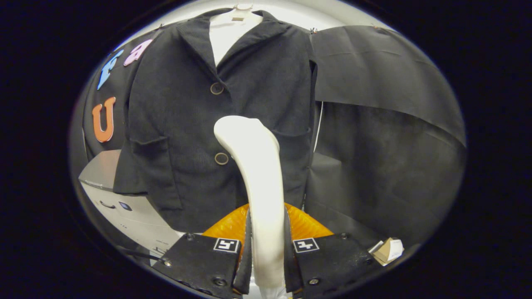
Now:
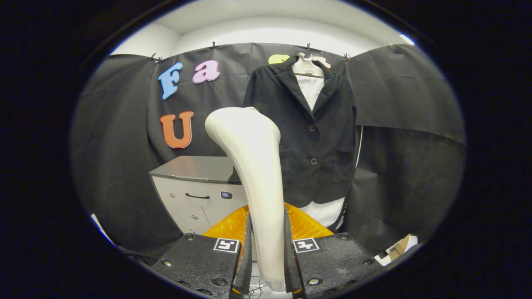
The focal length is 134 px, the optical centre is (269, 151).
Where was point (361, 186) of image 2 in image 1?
[322, 175]
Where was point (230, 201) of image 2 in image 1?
[132, 213]
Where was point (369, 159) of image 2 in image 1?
[331, 143]
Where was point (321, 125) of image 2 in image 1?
[237, 83]
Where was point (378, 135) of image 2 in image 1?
[343, 114]
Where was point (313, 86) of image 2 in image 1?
[237, 29]
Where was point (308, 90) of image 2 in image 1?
[223, 35]
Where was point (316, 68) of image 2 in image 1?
[254, 15]
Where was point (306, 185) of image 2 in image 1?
[215, 202]
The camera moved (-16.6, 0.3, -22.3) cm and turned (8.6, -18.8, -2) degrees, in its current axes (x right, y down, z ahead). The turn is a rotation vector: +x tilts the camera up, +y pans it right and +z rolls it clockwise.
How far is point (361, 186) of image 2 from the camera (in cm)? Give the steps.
Same point in image 1: (322, 175)
Lens distortion: too large to triangulate
Depth ≈ 93.3 cm
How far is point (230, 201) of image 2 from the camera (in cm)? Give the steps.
Same point in image 1: (132, 213)
Lens distortion: too large to triangulate
Depth ≈ 47.1 cm
